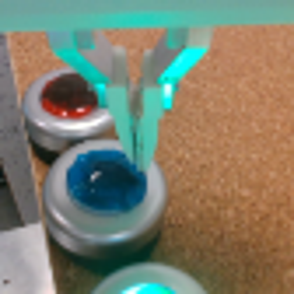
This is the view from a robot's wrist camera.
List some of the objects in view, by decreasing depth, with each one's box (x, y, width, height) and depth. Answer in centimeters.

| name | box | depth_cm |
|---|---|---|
| gray metal bracket | [0, 35, 38, 189] | 113.7 |
| red push button | [42, 74, 56, 45] | 23.4 |
| blue push button | [66, 150, 81, 64] | 19.2 |

